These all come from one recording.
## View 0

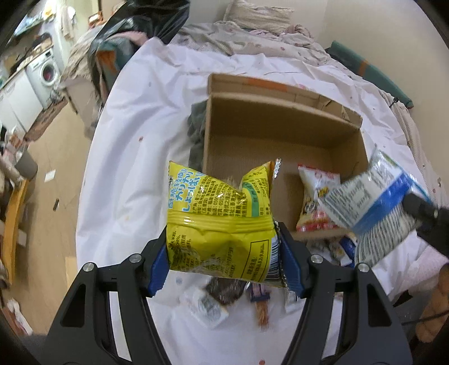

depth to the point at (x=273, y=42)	0.694 meters
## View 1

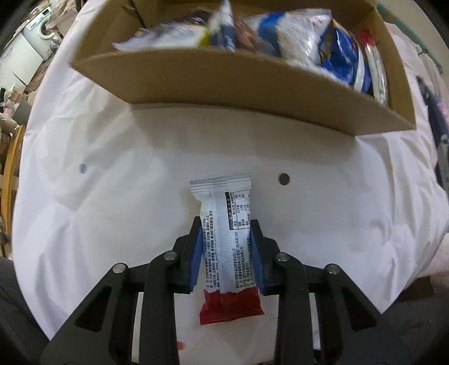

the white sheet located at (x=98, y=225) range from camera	0.125 meters
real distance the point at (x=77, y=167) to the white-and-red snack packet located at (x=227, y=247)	0.174 meters
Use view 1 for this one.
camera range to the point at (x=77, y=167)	0.135 meters
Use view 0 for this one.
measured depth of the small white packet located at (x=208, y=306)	0.194 meters
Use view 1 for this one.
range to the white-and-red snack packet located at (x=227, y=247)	0.105 meters
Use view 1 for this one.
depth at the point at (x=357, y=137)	0.161 meters
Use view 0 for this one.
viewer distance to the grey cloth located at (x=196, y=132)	0.328 meters
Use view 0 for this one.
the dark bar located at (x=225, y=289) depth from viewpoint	0.207 meters
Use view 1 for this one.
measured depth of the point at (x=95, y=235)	0.122 meters
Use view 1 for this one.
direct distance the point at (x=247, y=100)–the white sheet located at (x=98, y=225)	0.176 meters
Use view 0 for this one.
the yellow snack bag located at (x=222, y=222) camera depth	0.083 meters
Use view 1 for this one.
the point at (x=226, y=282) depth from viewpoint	0.096 meters
